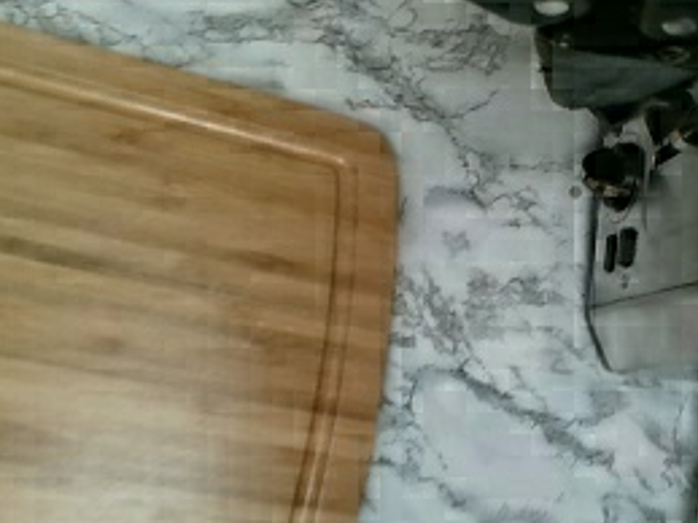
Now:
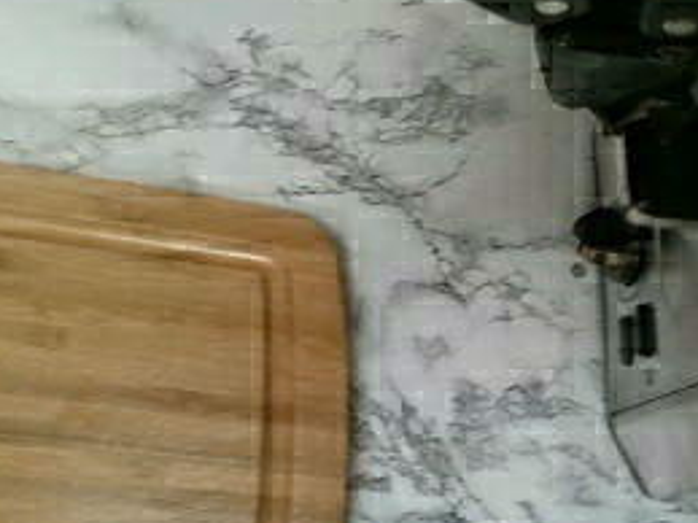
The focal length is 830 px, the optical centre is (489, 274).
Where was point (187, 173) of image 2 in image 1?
[275, 79]
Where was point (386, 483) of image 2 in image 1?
[413, 342]
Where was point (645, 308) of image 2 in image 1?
[628, 231]
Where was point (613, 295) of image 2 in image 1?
[603, 217]
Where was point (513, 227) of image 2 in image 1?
[528, 152]
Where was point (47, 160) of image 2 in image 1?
[163, 55]
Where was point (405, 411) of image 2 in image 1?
[431, 288]
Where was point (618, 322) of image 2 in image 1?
[605, 238]
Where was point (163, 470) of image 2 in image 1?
[255, 313]
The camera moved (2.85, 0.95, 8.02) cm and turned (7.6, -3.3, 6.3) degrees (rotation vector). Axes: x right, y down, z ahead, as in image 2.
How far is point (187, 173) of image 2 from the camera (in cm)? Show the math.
Match in image 1: (275, 79)
Lens distortion: small
Without the rotation = (275, 79) rotated by (-7.6, 3.3, -6.3) degrees = (316, 215)
Parallax in x = 316 − 187 = 129 px
Pixels from centre = 316 − 489 = -173 px
Depth = (focal length × move right − pixels from centre × move ahead) ÷ parallax = (830 × 2.85 − (-173) × 8.02) ÷ 129 = (2365.5 − (-1387.46)) ÷ 129 = 3752.96 ÷ 129 = 29.1 cm
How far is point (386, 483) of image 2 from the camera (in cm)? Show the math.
Match in image 1: (413, 342)
Lens distortion: small
Without the rotation = (413, 342) rotated by (-7.6, 3.3, -6.3) degrees = (474, 460)
Parallax in x = 474 − 386 = 88 px
Pixels from centre = 474 − 489 = -15 px
Depth = (focal length × move right − pixels from centre × move ahead) ÷ parallax = (830 × 2.85 − (-15) × 8.02) ÷ 88 = (2365.5 − (-120.3)) ÷ 88 = 2485.8 ÷ 88 = 28.2 cm
